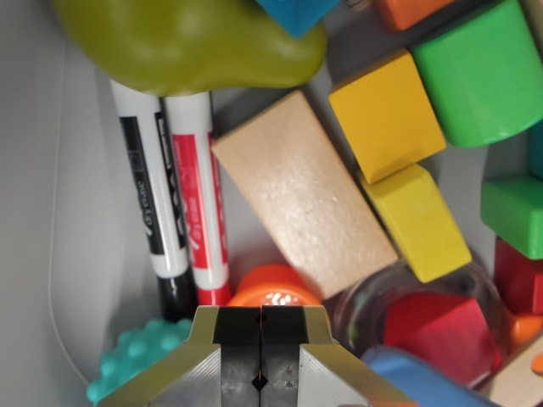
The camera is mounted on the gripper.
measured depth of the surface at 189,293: 213 mm
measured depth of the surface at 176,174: 201 mm
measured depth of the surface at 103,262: 220 mm
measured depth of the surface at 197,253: 203 mm
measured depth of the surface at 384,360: 175 mm
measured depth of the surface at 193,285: 215 mm
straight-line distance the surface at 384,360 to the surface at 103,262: 144 mm
